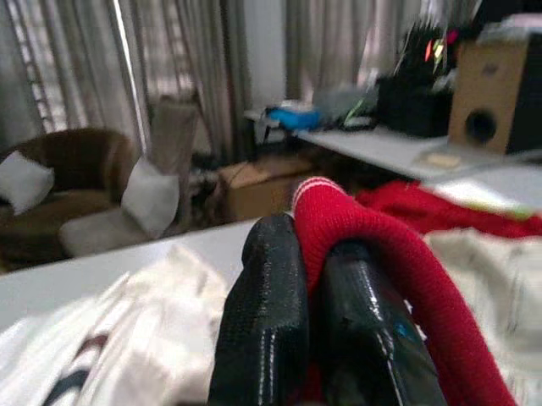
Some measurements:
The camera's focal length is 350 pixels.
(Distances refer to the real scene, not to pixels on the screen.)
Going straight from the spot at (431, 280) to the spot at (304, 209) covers 0.031 meters.
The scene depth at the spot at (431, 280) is 0.071 meters.
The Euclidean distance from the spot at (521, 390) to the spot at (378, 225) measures 0.370 meters.
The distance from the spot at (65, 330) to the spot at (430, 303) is 0.334 meters.
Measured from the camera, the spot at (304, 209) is 0.080 meters away.
